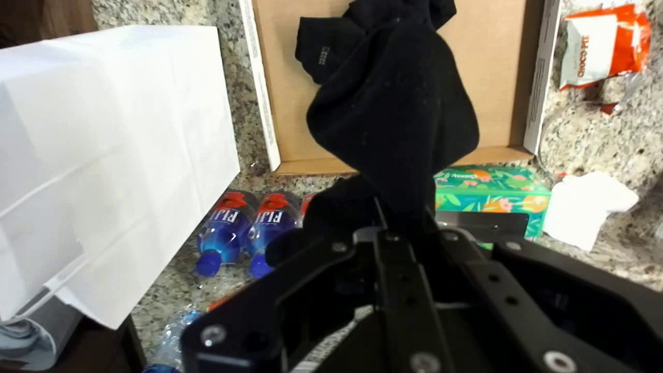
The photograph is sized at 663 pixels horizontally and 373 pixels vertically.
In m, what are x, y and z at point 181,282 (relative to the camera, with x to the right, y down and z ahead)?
(-0.292, 0.182, 0.727)

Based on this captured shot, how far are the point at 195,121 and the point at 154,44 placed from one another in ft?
0.370

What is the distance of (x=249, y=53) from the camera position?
1.707ft

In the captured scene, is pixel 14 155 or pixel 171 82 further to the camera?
pixel 171 82

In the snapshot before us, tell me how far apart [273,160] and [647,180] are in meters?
0.602

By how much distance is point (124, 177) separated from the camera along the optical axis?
13.96 inches

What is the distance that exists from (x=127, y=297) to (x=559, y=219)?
0.635m

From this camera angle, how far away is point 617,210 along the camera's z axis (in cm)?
63.2

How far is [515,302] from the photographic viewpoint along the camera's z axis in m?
0.090

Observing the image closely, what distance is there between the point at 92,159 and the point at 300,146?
334mm

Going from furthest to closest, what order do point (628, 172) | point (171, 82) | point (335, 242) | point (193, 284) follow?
point (193, 284), point (628, 172), point (171, 82), point (335, 242)

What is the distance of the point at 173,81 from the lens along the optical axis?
1.413 ft

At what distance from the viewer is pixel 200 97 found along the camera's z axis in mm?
495

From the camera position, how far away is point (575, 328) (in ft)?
0.350

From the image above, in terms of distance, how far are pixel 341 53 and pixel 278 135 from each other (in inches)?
6.64

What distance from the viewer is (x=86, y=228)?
0.313m

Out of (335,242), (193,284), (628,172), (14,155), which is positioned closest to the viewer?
(335,242)

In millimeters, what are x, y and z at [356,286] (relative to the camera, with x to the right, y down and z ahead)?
(7, 32, 122)

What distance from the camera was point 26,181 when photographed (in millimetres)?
260

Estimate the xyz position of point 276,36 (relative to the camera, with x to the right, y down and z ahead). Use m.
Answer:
(-0.082, -0.214, 0.540)

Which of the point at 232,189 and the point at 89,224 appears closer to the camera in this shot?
the point at 89,224

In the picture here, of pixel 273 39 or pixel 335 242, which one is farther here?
pixel 273 39

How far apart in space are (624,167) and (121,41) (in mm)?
720
